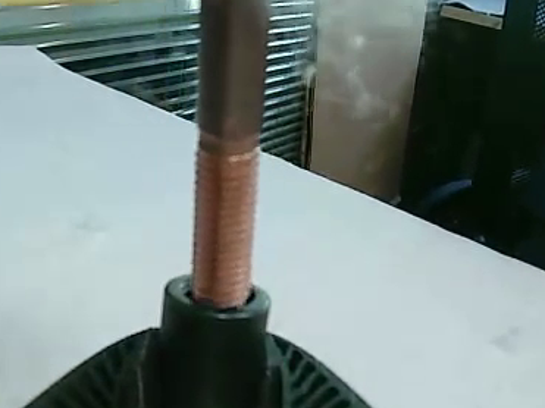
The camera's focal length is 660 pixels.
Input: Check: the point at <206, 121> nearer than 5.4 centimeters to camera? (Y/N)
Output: N
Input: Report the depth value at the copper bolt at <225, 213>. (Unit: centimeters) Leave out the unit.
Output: 10.4
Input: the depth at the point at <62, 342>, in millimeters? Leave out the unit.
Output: 321
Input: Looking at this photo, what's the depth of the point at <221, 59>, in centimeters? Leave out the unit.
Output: 9.6
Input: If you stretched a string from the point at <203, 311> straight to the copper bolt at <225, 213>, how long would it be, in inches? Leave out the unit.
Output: 0.8
